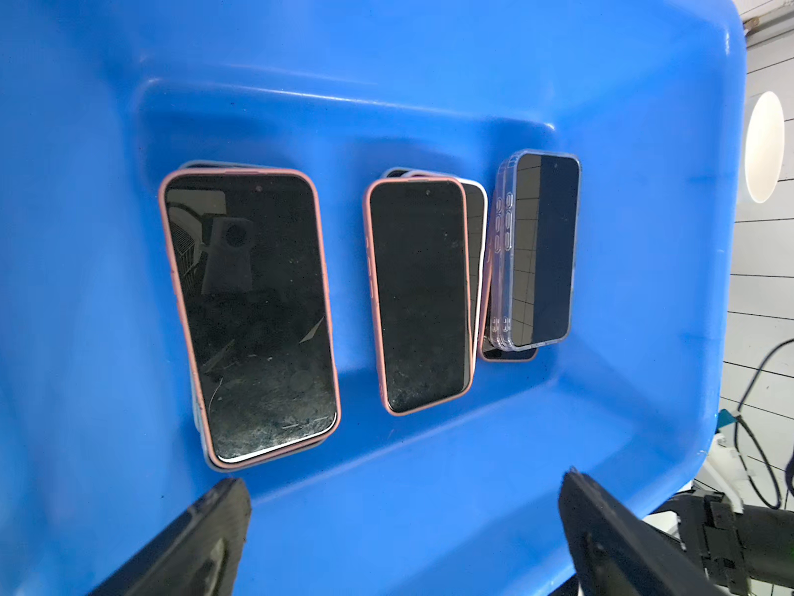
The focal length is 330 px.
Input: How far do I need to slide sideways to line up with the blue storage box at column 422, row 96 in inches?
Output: 0.9 inches to the right
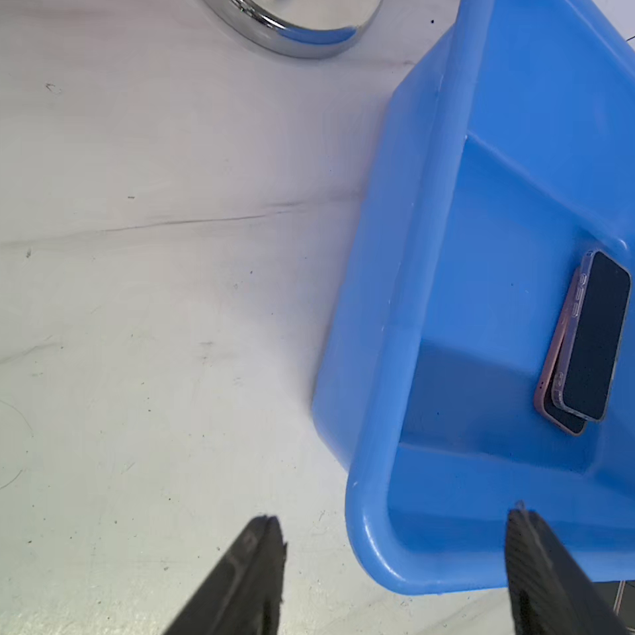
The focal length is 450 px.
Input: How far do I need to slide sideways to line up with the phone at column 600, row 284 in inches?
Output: 8.7 inches to the right
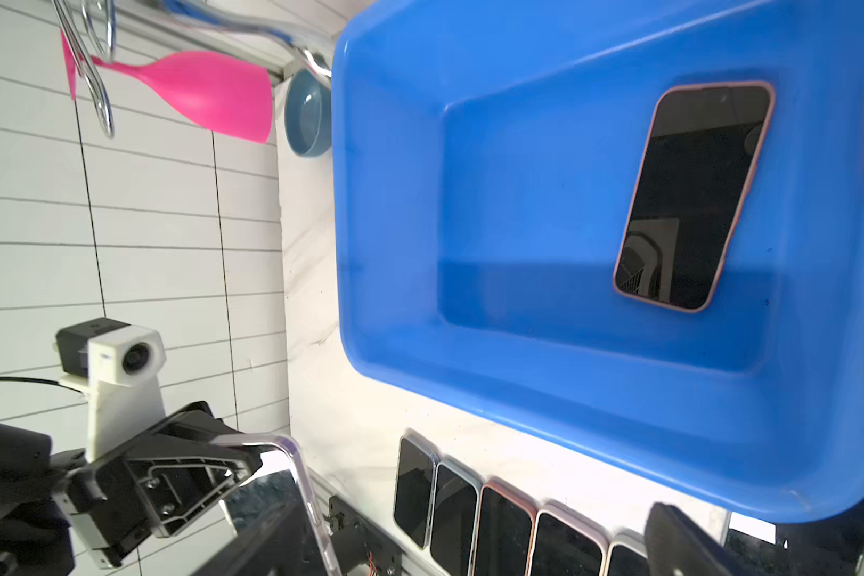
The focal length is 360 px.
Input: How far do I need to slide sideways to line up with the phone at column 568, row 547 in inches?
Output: 3.6 inches to the right
